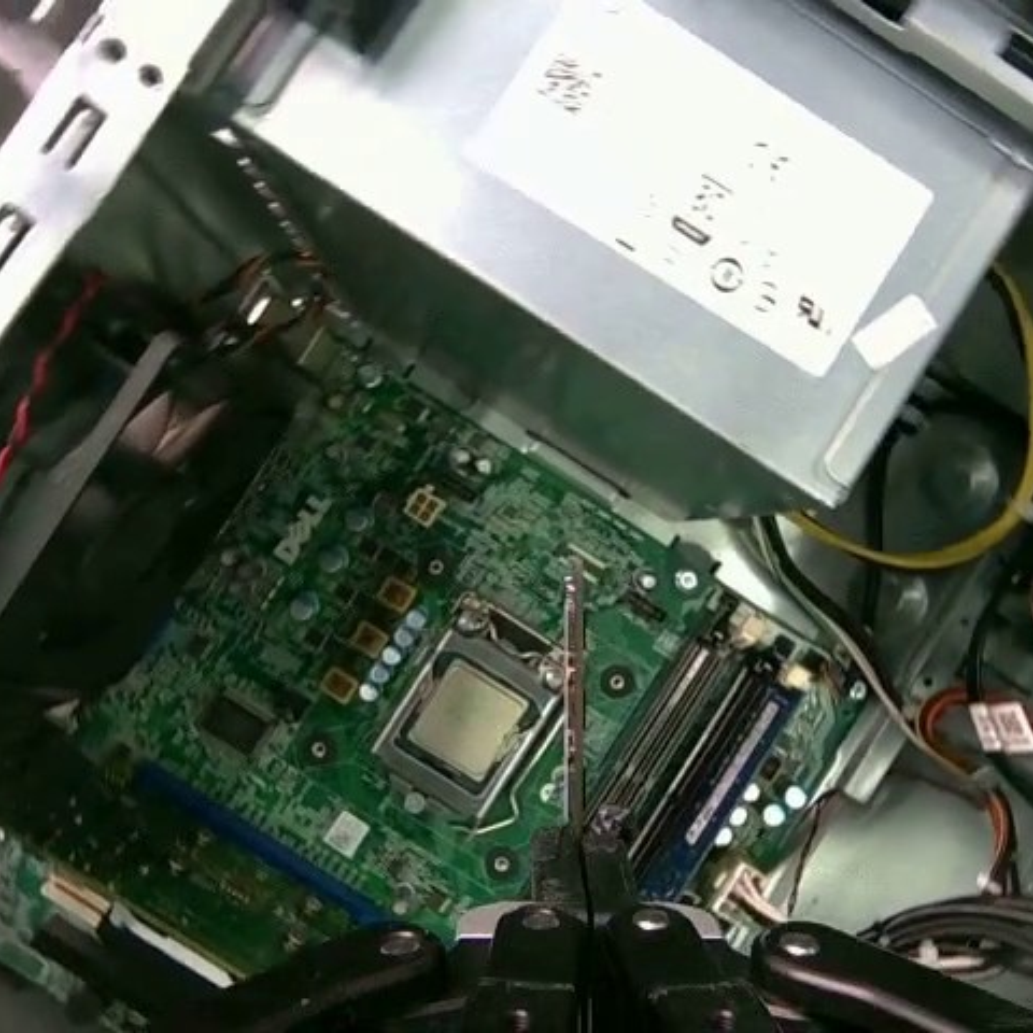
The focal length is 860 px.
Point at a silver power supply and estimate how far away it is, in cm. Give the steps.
Pixel: (635, 194)
Endpoints: (391, 41), (920, 371)
Span in pixels = √((920 - 391)² + (371 - 41)²) = 623 px
Actual span ≈ 11.8 cm
Distance = focal length × actual span / span in pixels = 860 × 11.8 / 623 = 16.3 cm
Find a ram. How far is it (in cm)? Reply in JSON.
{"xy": [726, 765], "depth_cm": 29.0}
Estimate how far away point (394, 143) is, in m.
0.160
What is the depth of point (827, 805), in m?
0.318
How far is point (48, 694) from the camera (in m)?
0.208
